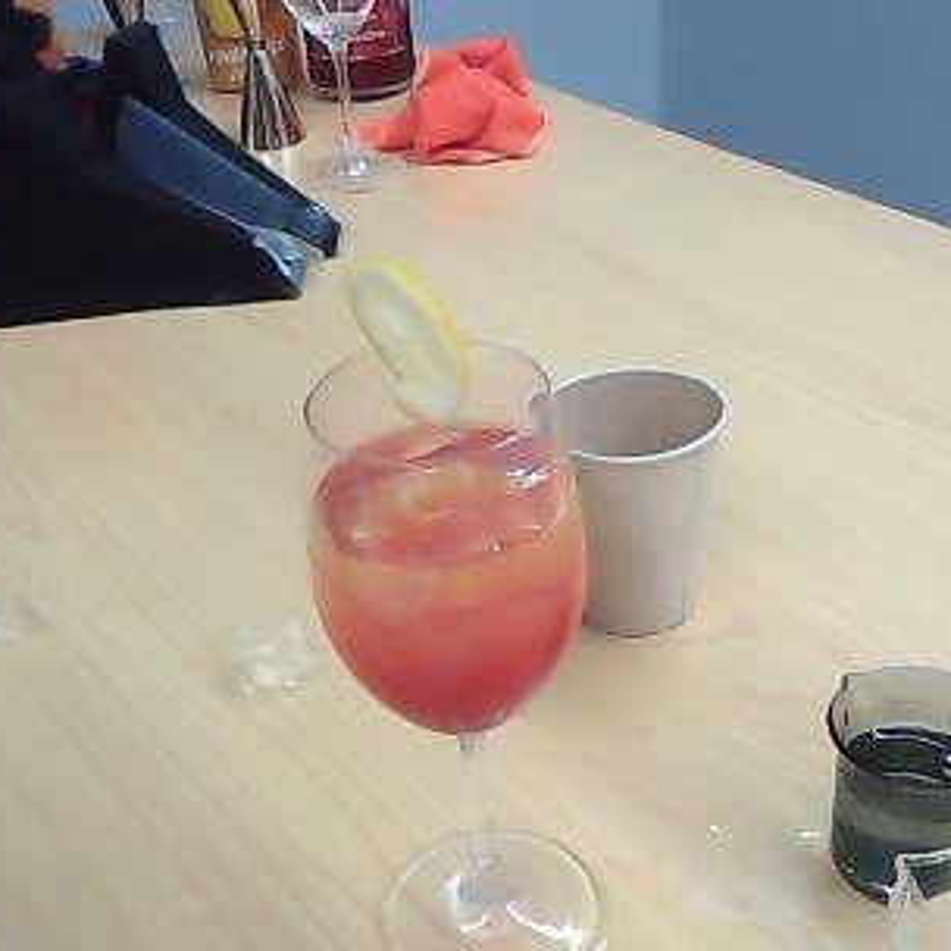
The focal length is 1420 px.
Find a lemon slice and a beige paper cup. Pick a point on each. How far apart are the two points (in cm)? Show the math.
Lemon slice: at (405, 320), depth ≈ 38.1 cm
Beige paper cup: at (642, 430), depth ≈ 60.2 cm
Offset in the image plane ≈ 8.2 cm
Depth offset = 60.2 - 38.1 = 22.1 cm
Straight-line distance = √(offset in the image plane² + depth offset²) = √(8.2² + 22.1²) = 23.6 cm
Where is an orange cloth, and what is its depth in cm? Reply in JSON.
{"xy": [467, 111], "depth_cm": 103.8}
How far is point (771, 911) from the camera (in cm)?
48.4
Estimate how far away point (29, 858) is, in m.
0.53
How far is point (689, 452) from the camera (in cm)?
54.3
